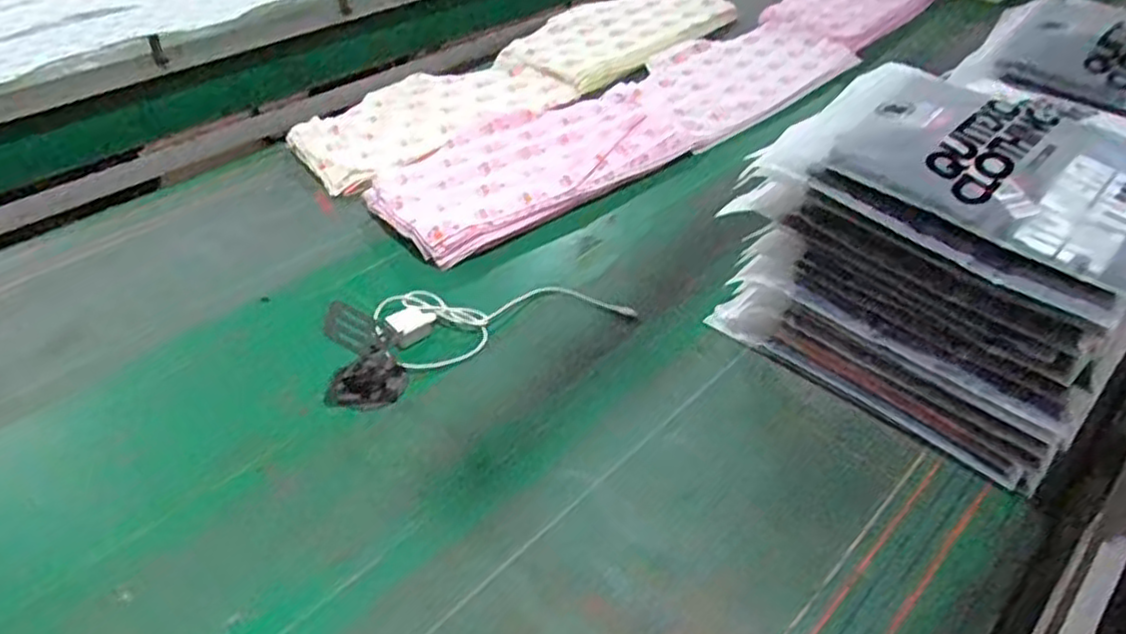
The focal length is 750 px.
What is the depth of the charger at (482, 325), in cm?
90.6
